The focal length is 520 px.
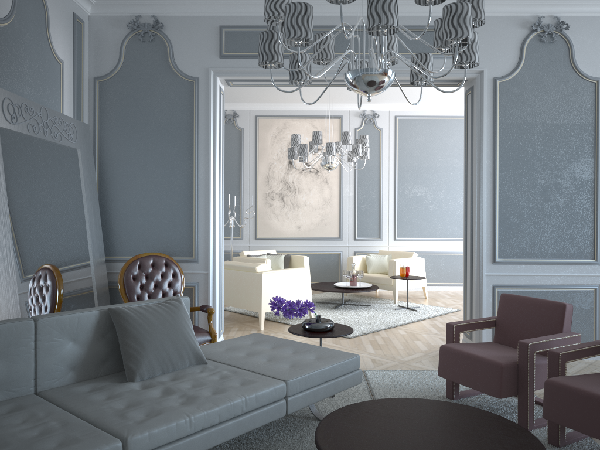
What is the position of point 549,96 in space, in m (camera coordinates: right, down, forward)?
(1.93, -0.92, 4.01)

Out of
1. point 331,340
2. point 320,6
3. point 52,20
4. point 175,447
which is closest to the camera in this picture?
point 175,447

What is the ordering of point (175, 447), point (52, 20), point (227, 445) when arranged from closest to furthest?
point (175, 447), point (227, 445), point (52, 20)

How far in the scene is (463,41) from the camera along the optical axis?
6.69ft

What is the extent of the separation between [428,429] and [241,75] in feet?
9.60

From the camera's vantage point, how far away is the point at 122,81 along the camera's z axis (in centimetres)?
405

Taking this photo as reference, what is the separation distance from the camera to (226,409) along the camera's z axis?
6.73 ft

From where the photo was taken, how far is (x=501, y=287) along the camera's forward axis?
4014mm

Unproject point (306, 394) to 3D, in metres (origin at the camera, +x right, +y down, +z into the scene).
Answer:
(0.03, 0.83, 2.43)

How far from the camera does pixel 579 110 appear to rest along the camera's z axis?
13.2 feet

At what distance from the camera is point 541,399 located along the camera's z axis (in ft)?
10.1

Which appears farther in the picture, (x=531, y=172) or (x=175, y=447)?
(x=531, y=172)

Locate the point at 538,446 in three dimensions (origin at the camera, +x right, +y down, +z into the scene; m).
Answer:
(0.91, 0.88, 1.98)

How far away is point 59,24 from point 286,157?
173 inches

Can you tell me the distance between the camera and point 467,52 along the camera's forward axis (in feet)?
7.49

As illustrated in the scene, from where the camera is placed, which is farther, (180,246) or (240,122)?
(240,122)

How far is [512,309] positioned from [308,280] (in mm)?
2607

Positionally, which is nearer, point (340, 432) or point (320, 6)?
point (340, 432)

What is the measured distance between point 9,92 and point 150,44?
4.63 feet

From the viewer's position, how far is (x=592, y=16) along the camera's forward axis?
4011 mm

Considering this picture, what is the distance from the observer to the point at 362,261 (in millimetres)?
7133

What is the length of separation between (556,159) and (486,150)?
547 mm

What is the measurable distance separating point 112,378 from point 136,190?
2.00 m
